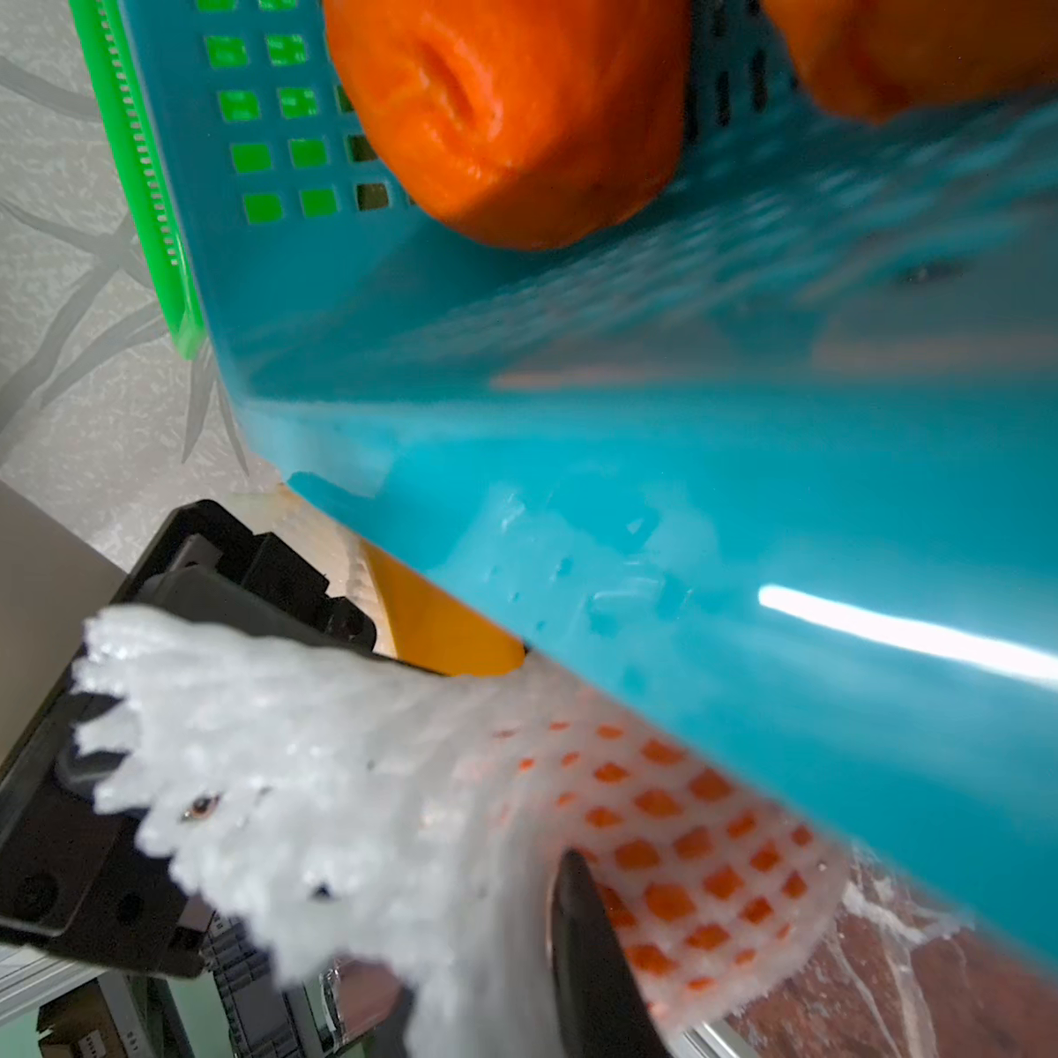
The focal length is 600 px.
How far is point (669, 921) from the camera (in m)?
0.076
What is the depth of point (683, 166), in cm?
13.5
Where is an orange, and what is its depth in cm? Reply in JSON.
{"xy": [517, 100], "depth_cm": 10.2}
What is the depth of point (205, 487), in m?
0.728
